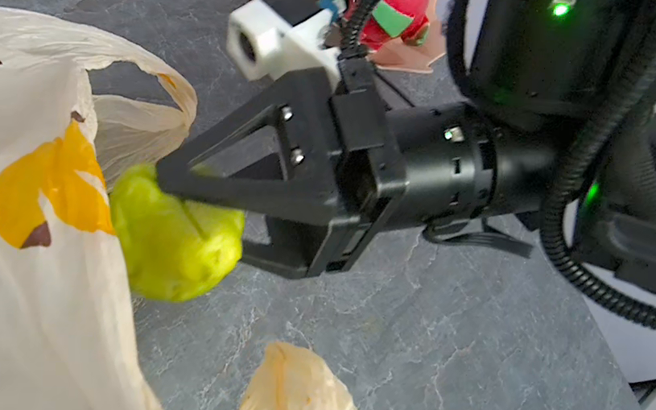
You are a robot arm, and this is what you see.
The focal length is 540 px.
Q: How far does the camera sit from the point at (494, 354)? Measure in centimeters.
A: Its depth is about 57.2 cm.
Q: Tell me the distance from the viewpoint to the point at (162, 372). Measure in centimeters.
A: That's 33.0 cm.
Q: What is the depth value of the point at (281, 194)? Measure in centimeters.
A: Looks like 22.8 cm.
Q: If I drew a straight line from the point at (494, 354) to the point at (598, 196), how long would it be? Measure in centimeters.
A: Estimated: 33.4 cm.
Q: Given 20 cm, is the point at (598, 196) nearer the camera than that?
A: No
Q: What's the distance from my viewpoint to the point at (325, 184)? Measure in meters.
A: Looks like 0.229 m.
